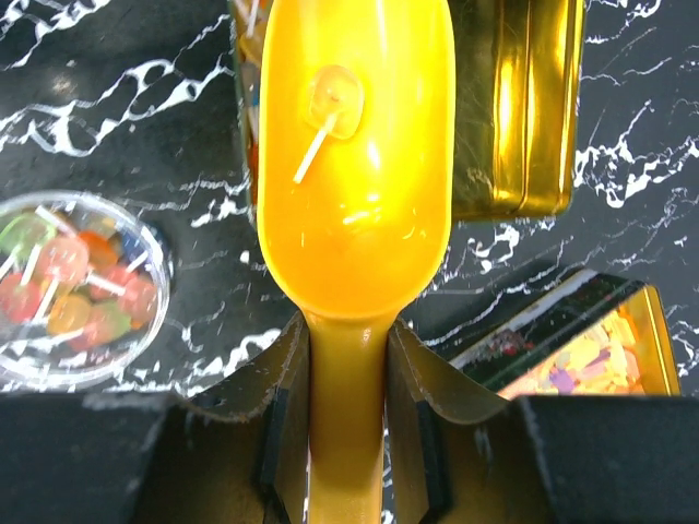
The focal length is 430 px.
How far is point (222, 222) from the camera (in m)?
0.252
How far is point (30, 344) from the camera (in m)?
0.229
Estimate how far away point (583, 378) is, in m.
0.359
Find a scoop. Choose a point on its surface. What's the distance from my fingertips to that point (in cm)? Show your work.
Where the fingertips would meet: at (348, 322), depth ≈ 14.9 cm
Scoop: at (355, 234), depth ≈ 12.0 cm
Ahead = object depth - fingertip depth = 12.0 - 14.9 = -2.9 cm
Right of the fingertips ≈ 0.2 cm
Down from the fingertips ≈ -2.8 cm
Straight-line distance = √(ahead² + right² + down²) = √((-2.9)² + 0.2² + (-2.8)²) = 4.0 cm
